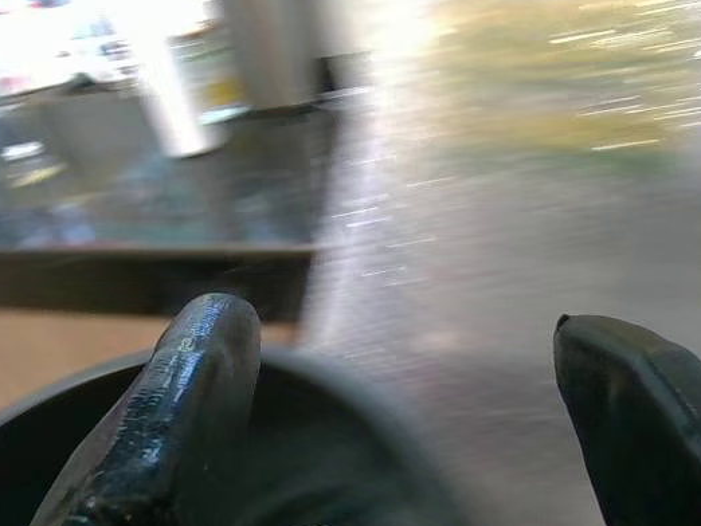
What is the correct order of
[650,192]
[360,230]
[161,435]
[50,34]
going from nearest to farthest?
[161,435] → [650,192] → [360,230] → [50,34]

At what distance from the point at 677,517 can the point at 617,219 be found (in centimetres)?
12.8

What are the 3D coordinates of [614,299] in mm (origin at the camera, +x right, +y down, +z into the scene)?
(93, 13, 190)

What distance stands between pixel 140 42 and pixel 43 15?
0.477m

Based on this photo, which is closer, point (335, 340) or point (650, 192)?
point (650, 192)

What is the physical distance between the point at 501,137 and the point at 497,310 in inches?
2.71

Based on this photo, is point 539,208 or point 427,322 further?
point 427,322

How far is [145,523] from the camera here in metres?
0.056

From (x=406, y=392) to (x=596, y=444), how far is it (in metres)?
0.162

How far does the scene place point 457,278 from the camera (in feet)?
0.680

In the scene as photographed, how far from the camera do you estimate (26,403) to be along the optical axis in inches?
10.66

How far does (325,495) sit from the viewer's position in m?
0.260

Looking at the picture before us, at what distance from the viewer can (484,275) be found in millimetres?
203

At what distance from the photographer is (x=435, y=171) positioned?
0.617ft

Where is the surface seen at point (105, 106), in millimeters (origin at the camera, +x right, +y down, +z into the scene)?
(-382, -244, 862)

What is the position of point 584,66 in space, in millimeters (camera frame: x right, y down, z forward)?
(66, -55, 153)

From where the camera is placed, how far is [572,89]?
0.516ft

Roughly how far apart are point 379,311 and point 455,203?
0.064 meters

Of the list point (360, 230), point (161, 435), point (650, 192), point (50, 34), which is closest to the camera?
point (161, 435)

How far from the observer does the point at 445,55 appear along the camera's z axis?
168 millimetres

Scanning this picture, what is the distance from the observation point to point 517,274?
0.197 m

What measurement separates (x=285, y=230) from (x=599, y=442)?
41.3cm

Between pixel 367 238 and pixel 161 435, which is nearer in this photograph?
pixel 161 435
